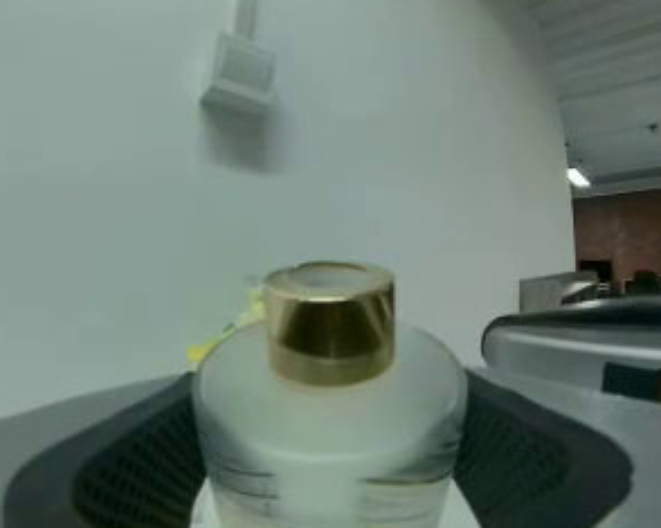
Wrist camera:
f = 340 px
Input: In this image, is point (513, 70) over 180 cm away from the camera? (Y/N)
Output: N.
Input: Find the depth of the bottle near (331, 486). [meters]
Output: Maybe 0.065 m.
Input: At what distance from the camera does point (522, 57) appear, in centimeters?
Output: It's 121.7 cm away.
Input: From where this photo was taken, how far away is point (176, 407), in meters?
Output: Its depth is about 0.075 m.
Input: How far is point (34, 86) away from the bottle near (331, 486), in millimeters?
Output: Around 419 mm, point to point.
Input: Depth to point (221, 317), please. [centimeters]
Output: Roughly 40.4 cm from the viewpoint.
